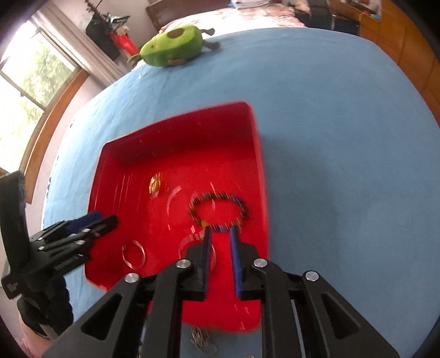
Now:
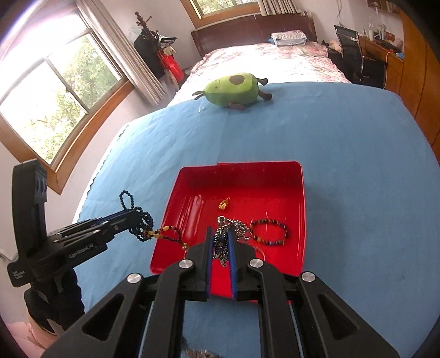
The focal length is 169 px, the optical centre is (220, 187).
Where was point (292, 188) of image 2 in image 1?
[247, 145]
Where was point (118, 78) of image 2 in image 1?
[72, 69]
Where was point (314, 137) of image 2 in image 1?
[275, 79]
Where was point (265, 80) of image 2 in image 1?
[212, 30]
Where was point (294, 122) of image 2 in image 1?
[247, 65]
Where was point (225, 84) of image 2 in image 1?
[162, 41]
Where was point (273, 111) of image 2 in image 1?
[221, 59]
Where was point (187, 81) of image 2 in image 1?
hidden
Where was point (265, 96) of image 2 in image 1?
[212, 46]
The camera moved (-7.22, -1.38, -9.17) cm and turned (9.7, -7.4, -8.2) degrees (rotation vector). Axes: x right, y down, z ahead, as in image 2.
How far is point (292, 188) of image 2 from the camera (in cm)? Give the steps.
In image 1: (247, 145)
Lens distortion: too large to triangulate
Depth by eye ~ 31.1 cm
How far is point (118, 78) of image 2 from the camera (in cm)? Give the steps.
In image 1: (72, 69)
Lens distortion: too large to triangulate
Depth by eye ~ 144.7 cm
